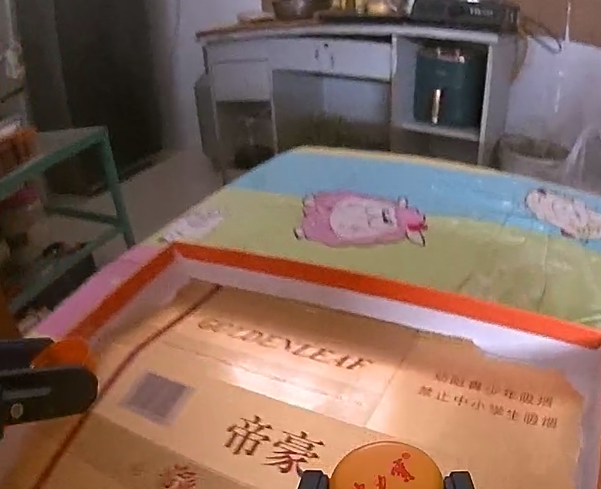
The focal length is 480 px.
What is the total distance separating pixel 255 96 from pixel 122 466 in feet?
5.996

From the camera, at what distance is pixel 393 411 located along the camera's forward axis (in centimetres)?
21.7

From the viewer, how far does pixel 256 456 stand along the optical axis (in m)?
0.204

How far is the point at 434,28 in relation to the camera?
136.9 cm

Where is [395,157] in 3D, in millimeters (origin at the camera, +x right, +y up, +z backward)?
(109, 106, -557)

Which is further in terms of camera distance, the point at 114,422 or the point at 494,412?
the point at 114,422

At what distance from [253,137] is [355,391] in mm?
1939

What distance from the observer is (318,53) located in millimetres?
1632

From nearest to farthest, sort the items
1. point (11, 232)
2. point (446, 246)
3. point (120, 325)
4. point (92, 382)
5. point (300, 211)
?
1. point (92, 382)
2. point (120, 325)
3. point (446, 246)
4. point (300, 211)
5. point (11, 232)

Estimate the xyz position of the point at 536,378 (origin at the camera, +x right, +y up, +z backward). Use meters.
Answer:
(0.126, -0.068, -0.224)

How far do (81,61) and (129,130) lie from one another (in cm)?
55.3

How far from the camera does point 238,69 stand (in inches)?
73.46

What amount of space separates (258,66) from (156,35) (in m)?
1.187

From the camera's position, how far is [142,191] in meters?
2.391

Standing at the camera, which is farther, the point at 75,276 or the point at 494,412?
the point at 75,276

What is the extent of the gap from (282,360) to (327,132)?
1.825 m

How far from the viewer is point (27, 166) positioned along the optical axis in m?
1.288

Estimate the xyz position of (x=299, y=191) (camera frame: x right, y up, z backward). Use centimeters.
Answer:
(-0.2, 5.4, -48.6)

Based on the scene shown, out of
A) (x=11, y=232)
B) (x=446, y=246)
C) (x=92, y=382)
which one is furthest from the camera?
(x=11, y=232)

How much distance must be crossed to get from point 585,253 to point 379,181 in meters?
0.220

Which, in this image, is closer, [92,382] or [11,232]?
[92,382]

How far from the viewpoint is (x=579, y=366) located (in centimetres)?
21.7

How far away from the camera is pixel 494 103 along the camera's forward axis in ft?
4.874
